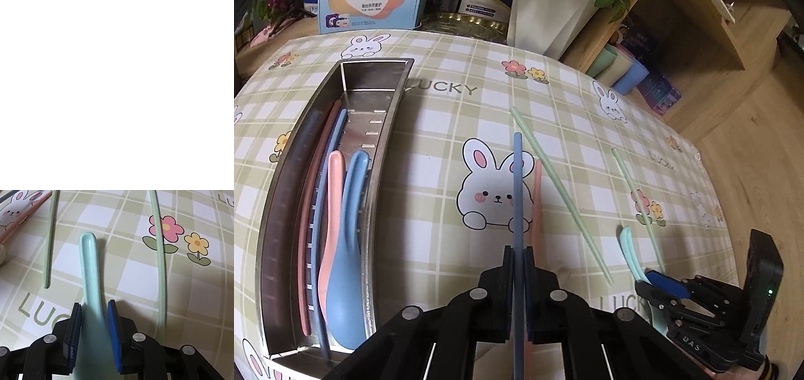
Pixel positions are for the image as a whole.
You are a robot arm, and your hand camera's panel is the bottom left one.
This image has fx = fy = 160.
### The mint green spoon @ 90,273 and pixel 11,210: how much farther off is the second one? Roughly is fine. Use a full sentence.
The depth gap between the mint green spoon @ 90,273 and the farther pixel 11,210 is 42 millimeters.

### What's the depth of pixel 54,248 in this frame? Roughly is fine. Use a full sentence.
Looking through the camera, pixel 54,248 is about 153 millimeters away.

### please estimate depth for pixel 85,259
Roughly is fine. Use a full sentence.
From the viewpoint of this photo, pixel 85,259 is 142 millimeters away.

